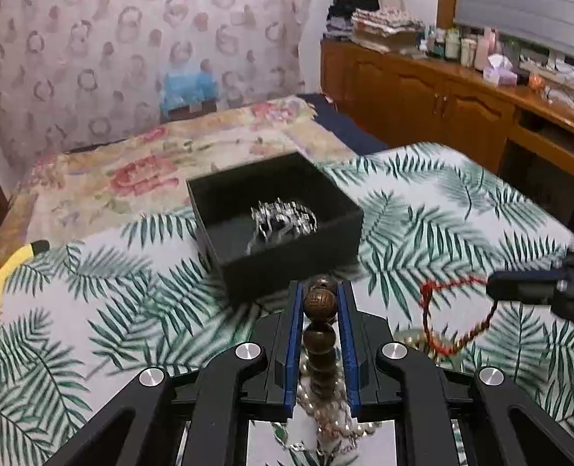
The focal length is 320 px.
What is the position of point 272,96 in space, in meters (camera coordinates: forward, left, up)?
(2.070, 0.115, 0.957)

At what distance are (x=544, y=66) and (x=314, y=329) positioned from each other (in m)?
1.786

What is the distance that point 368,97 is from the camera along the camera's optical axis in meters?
1.770

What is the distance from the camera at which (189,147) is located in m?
1.161

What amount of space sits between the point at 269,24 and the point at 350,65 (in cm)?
61.9

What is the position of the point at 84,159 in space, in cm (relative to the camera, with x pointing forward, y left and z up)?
(113.0, 88.4, 29.5)

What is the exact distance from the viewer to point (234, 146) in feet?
3.752

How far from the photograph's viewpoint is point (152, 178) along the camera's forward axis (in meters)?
1.005

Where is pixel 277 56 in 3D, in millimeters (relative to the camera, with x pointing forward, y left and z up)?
(1914, 93, 1197)

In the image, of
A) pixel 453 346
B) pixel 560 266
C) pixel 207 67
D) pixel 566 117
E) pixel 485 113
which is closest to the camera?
pixel 560 266

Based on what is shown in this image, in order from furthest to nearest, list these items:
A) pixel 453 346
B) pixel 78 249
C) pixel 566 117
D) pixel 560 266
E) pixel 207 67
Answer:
pixel 207 67 > pixel 566 117 > pixel 78 249 > pixel 453 346 > pixel 560 266

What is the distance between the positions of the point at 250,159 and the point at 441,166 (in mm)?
749

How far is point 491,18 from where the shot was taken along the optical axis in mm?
1179

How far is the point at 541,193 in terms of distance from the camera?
111.7 cm

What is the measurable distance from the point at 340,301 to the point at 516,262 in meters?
0.281

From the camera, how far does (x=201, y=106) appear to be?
68.57 inches

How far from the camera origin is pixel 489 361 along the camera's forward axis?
0.201 meters

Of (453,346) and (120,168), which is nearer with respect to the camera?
(453,346)

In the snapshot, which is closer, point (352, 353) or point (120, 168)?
point (352, 353)

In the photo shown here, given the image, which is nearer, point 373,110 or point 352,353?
point 352,353

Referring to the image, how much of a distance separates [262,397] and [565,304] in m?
0.162

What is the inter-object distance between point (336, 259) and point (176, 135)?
1.165m

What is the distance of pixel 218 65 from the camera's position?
1.838 meters
